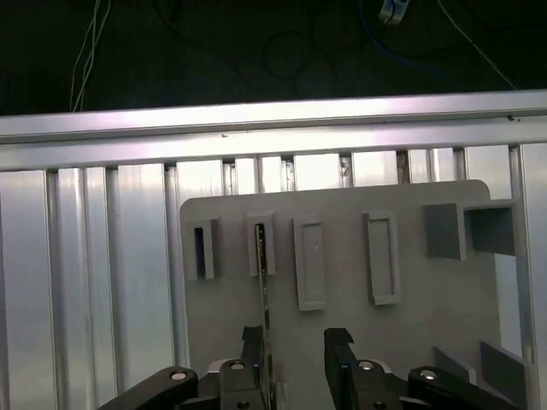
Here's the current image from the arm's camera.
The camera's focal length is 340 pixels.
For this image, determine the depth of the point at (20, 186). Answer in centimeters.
Approximately 22.6 cm.

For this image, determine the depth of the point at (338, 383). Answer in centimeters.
12.2 cm.

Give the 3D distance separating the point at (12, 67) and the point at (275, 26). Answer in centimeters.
roughly 83.7 cm

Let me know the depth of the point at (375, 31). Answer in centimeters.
I'd say 106.9 cm.

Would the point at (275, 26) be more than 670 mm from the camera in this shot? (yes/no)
yes

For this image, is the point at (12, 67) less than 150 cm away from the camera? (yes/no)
yes

